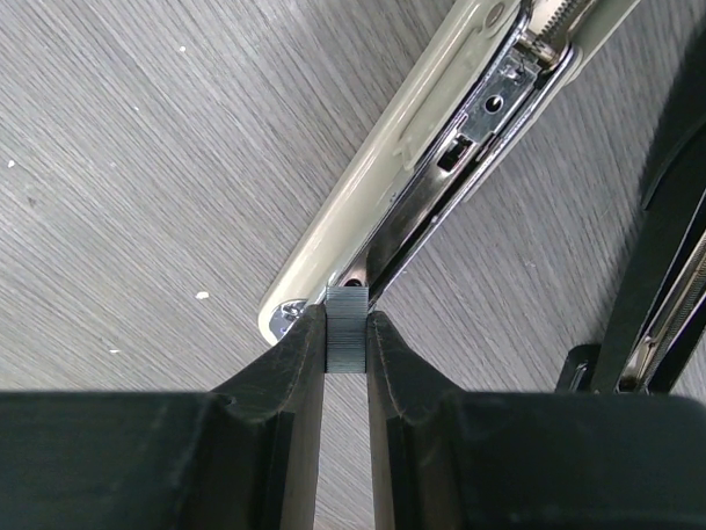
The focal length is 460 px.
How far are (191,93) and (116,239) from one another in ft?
0.227

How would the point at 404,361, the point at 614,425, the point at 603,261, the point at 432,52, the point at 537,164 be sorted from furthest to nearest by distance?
the point at 603,261 → the point at 537,164 → the point at 432,52 → the point at 404,361 → the point at 614,425

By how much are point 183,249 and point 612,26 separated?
155mm

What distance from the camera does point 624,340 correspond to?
0.558ft

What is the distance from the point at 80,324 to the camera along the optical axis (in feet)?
0.667

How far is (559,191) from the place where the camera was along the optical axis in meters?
0.154

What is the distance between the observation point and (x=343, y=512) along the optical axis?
0.304 meters

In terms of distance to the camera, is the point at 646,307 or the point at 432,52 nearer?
the point at 432,52

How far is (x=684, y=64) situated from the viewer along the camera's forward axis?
0.419 ft

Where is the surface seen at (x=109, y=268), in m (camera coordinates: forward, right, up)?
(0.183, -0.099, -0.001)

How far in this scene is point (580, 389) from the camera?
0.202 meters

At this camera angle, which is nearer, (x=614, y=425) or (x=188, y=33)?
(x=614, y=425)

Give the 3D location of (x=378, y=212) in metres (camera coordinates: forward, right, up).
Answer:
(0.143, 0.008, 0.016)

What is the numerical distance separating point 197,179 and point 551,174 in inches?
4.72

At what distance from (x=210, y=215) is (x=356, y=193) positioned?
0.056 meters

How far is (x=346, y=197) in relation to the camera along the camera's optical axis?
15.1cm

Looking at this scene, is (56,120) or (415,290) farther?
(415,290)

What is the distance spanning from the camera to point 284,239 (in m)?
0.171

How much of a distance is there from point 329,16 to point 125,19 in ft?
0.190

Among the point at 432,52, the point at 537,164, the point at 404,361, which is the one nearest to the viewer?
the point at 404,361

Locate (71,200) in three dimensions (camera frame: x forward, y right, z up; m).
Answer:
(0.164, -0.103, 0.024)

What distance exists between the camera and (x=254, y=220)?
16.6 cm

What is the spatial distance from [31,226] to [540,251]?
0.193 meters
